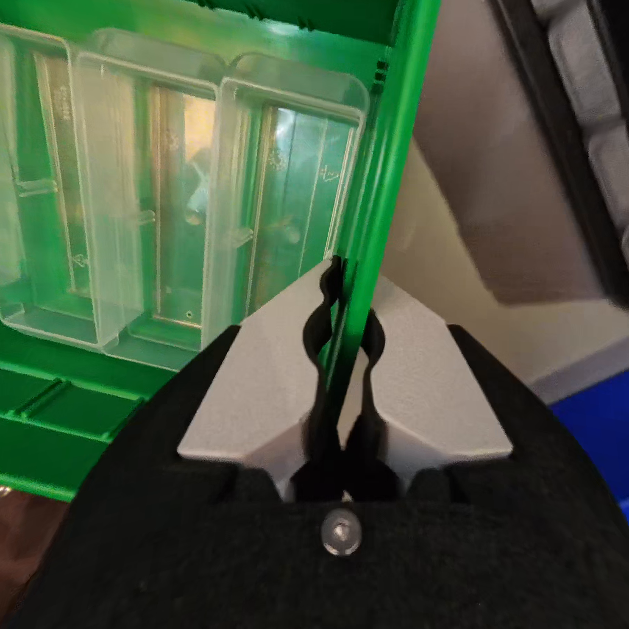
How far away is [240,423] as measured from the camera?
7.2 centimetres

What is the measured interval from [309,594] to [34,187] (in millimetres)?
226

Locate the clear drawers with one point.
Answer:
[293, 174]

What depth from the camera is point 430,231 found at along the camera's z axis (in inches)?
9.52

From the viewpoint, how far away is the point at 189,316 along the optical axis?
215 mm

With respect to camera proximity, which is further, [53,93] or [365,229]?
[53,93]

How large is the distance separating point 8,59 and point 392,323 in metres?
0.207

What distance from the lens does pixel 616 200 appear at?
17.4 centimetres

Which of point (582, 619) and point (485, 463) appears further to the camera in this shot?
point (485, 463)

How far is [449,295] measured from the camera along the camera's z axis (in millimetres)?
258

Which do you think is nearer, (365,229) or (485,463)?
(485,463)

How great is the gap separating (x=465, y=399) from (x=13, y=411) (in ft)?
0.670

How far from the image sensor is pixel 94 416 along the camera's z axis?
0.186m

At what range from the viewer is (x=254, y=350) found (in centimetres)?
9.0

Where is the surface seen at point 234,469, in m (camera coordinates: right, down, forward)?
(-0.014, 0.028, 0.065)

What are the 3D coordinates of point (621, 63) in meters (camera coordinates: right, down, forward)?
(0.143, -0.117, 0.138)

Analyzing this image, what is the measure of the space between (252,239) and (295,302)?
9.3 cm

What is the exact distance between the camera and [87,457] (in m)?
0.169
